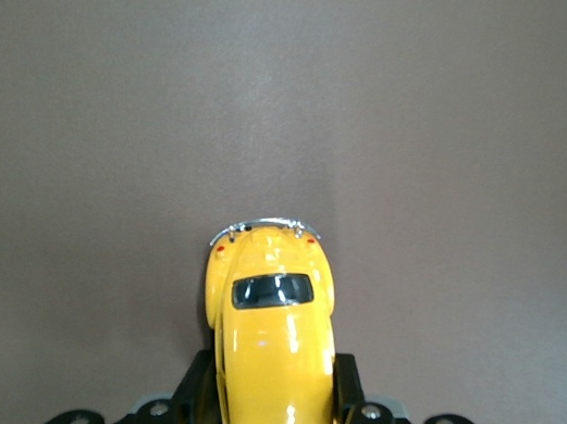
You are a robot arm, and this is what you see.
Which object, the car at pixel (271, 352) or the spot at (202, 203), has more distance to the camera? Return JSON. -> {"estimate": "spot at (202, 203)"}
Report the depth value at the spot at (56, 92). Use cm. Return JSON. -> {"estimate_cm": 15.8}
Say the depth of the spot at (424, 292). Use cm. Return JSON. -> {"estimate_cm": 18.4}
